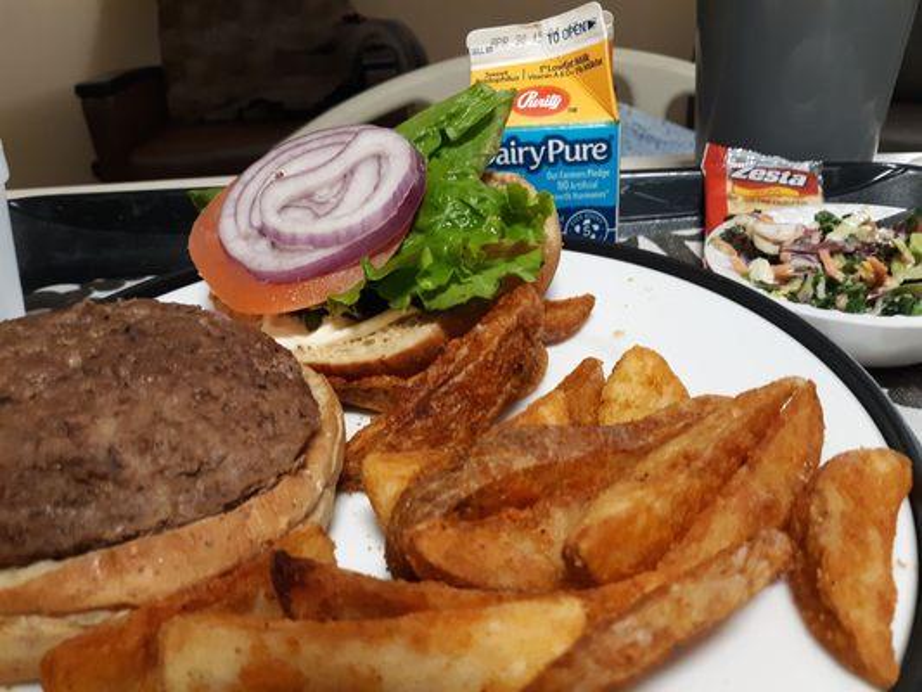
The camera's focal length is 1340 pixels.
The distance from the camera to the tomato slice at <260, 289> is 41 cm.
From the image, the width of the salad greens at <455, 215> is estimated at 8 cm.
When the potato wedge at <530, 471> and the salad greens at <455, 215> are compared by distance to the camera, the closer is the potato wedge.
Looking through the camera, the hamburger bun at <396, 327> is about 41 cm away.
